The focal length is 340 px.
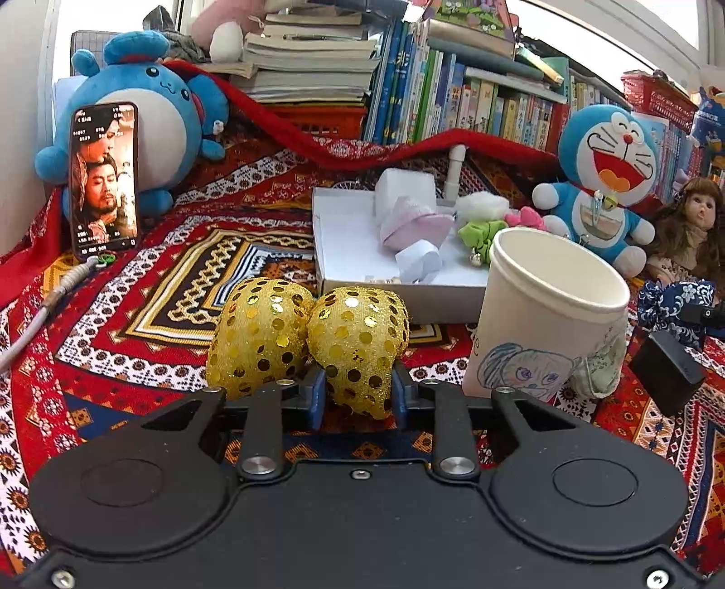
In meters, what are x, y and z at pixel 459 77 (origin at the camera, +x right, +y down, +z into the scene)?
(0.162, -0.341, 0.460)

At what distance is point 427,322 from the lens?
0.798 feet

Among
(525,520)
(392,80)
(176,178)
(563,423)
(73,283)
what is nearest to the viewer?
(525,520)

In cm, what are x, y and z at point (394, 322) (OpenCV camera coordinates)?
(1.5, 1.6, 14.9)

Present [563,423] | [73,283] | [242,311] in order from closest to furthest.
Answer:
[563,423] < [242,311] < [73,283]

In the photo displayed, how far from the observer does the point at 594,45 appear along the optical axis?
1.725 feet

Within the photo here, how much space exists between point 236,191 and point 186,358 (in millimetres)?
327

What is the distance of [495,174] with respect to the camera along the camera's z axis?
0.521 m

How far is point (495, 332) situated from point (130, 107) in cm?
39.3

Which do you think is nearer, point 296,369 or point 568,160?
point 296,369

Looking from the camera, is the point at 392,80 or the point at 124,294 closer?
the point at 124,294

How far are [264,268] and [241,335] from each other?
0.151m

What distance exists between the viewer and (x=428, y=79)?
0.457 m

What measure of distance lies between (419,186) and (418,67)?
0.232 metres

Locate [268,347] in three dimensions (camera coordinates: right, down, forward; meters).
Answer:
(-0.039, 0.026, 0.139)

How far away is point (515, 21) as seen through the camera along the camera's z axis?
1.514 feet

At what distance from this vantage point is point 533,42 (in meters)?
0.469

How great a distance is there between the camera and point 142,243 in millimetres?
303

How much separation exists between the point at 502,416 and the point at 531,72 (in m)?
0.603

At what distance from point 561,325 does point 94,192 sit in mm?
393

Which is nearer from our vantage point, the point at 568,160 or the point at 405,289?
the point at 405,289

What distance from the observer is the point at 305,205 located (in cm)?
44.5

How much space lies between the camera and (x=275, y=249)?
0.317 meters
